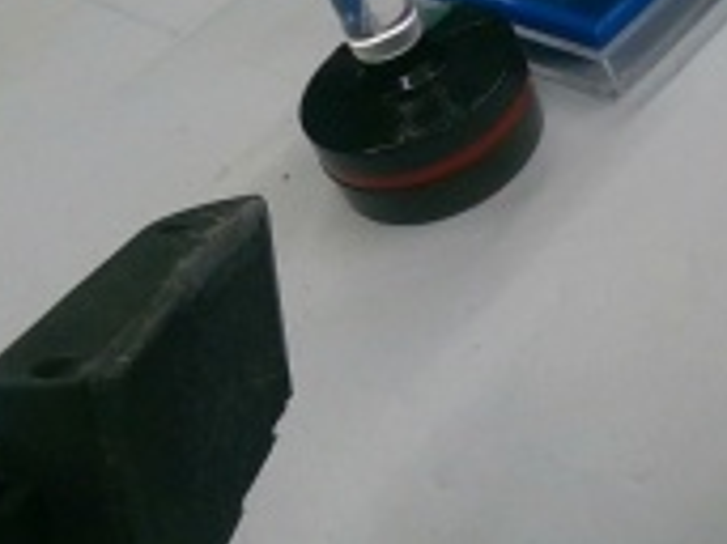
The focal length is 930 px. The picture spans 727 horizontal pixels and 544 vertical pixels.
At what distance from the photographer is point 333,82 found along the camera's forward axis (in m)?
0.223

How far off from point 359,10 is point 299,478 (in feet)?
0.316

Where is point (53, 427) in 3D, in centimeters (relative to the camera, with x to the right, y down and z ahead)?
(-2.3, 1.2, 7.8)

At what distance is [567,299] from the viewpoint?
182 millimetres

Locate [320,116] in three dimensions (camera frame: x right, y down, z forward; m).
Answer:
(-0.008, -0.035, 0.218)

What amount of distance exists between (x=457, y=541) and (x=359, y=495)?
23 mm

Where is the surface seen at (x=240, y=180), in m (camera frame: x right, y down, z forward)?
(-0.031, -0.024, 0.258)

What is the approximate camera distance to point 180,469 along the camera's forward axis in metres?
0.087

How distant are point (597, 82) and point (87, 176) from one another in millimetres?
155

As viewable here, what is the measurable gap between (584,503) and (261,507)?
64 mm

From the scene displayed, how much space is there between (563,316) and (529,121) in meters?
0.052

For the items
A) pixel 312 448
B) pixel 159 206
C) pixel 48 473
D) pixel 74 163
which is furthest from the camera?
pixel 74 163

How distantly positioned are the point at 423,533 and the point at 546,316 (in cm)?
4.9

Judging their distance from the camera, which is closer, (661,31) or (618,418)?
(618,418)

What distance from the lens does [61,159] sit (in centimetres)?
30.4

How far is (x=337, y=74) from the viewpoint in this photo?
0.223 m

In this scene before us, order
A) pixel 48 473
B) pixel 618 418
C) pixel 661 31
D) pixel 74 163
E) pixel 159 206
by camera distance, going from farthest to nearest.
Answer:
pixel 74 163 > pixel 159 206 > pixel 661 31 > pixel 618 418 > pixel 48 473

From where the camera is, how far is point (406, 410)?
0.598 feet

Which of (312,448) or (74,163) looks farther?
(74,163)

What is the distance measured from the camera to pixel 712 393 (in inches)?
6.03

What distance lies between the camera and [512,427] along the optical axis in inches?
6.61

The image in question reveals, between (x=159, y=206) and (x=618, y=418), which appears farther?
(x=159, y=206)

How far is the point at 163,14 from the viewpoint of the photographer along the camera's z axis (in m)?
0.342
